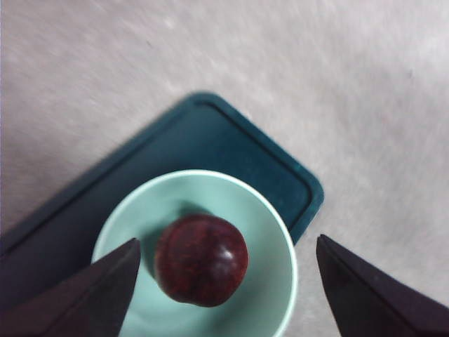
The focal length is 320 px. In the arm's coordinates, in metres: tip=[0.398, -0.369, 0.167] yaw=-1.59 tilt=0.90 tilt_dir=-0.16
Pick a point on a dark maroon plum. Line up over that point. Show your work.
Dark maroon plum: pixel (202, 259)
Where the gripper would land: (207, 284)
Offset right in the image ≈ -0.004 m
Offset up in the image ≈ 0.014 m
Image right, in the arm's axes = (cos(yaw), sin(yaw)) = (cos(-1.59), sin(-1.59)) = (-0.019, -1.000)
Image up, in the arm's axes = (-sin(yaw), cos(yaw)) = (1.000, -0.019)
Move = offset right * image right + offset up * image up = -0.004 * (-0.019, -1.000) + 0.014 * (1.000, -0.019) = (0.014, 0.004) m
Target = tip + move = (0.398, -0.369) + (0.014, 0.004) = (0.412, -0.365) m
Distance to move = sqrt(0.014^2 + 0.004^2) = 0.015 m
Lined up before the move (within 0.02 m)? 0.015 < 0.02, so yes
